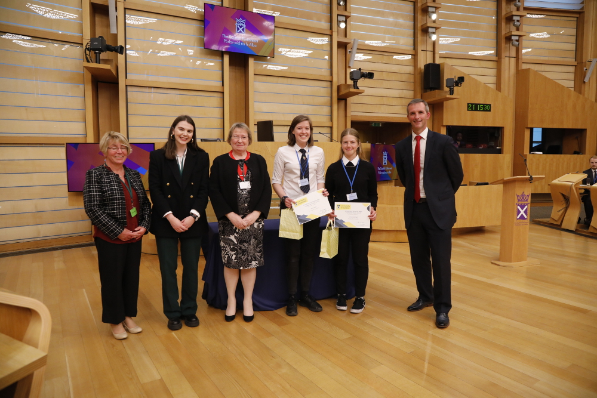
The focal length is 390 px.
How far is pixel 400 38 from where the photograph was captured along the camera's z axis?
8695 millimetres

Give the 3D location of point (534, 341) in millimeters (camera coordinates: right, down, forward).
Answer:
(1553, 938, 2570)

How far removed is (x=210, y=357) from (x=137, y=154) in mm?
3571

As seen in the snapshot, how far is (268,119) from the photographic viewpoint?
23.3 ft

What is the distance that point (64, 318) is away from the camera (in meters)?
3.01

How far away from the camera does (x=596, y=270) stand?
4.33 meters

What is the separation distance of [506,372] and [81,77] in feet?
20.7

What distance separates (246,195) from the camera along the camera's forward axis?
2.80 metres

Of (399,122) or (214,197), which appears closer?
(214,197)

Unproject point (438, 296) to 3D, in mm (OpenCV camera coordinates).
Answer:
(1040, 727, 2902)

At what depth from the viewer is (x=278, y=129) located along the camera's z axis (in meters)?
7.34

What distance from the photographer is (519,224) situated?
443 centimetres

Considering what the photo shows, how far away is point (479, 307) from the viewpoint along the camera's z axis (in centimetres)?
321

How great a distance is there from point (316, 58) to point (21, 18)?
4674 mm

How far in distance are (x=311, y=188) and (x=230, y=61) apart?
4814 millimetres

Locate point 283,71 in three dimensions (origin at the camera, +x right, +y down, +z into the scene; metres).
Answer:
(-0.28, -2.37, 7.25)

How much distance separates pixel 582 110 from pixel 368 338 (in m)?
10.3

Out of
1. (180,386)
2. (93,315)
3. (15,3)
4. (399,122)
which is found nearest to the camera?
(180,386)

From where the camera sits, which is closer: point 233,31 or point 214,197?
point 214,197

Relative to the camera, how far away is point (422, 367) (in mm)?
2236

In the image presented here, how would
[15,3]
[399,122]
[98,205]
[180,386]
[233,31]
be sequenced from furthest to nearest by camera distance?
[399,122]
[233,31]
[15,3]
[98,205]
[180,386]

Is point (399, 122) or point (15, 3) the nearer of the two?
point (15, 3)

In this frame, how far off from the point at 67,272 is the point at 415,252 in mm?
3688
